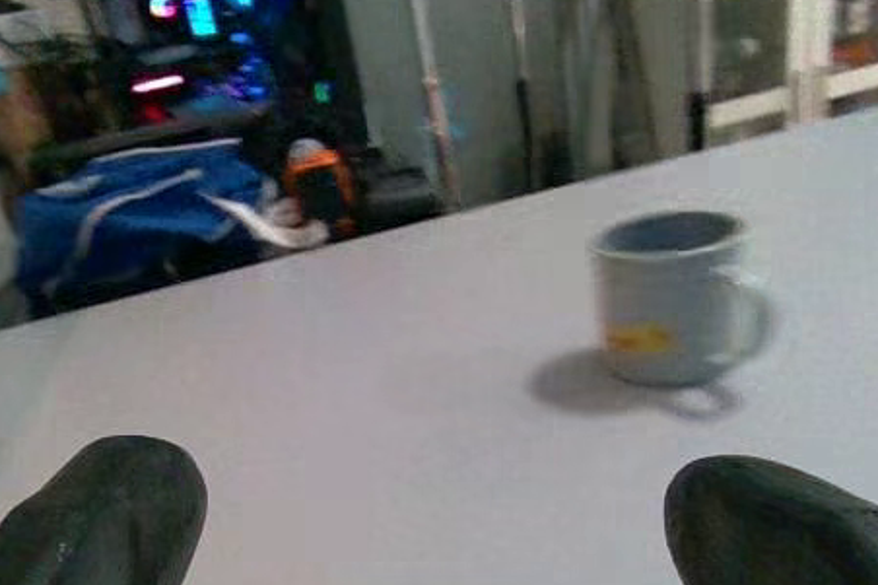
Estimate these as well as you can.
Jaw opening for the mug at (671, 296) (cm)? The physical width of the mug at (671, 296) comes out to 8.6 cm.
